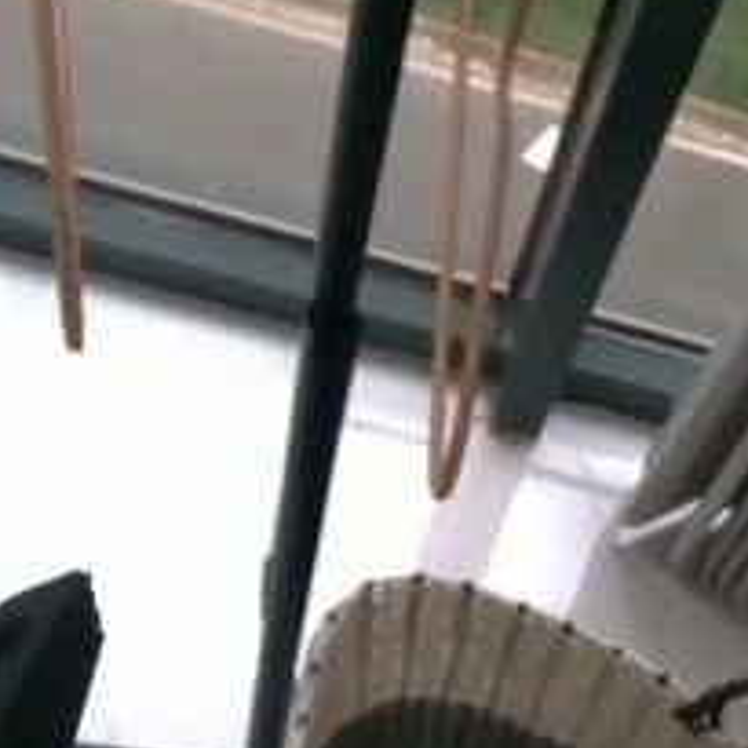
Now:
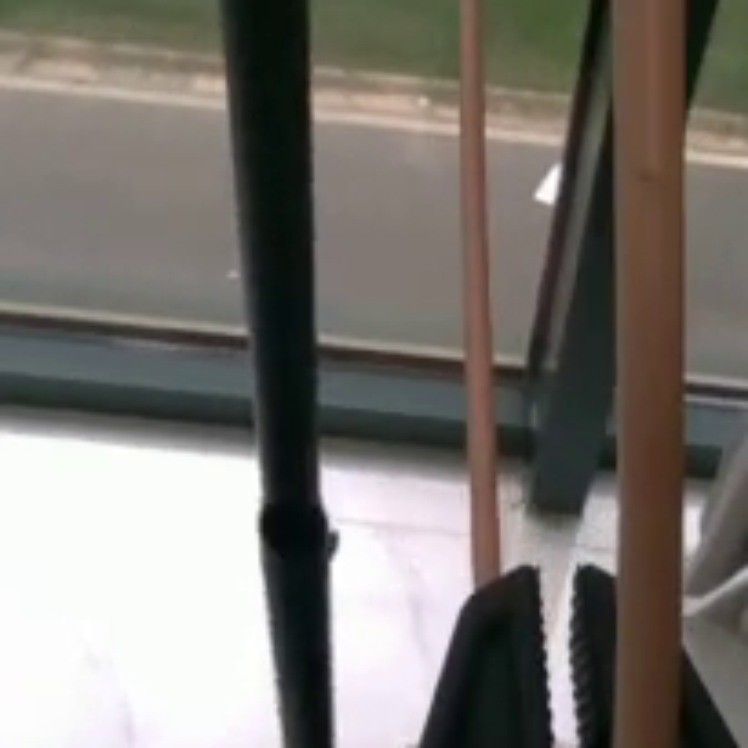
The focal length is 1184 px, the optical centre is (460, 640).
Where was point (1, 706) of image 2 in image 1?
out of view
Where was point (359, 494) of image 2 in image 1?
hidden
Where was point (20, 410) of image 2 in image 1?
[20, 254]
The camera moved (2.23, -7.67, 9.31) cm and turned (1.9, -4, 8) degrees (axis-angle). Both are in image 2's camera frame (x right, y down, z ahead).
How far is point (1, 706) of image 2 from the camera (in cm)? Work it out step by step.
In image 1: out of view, so can't triangulate
Depth by eye ≈ 116.7 cm
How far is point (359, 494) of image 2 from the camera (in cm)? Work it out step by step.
In image 1: hidden, so can't triangulate
Depth by eye ≈ 132.1 cm
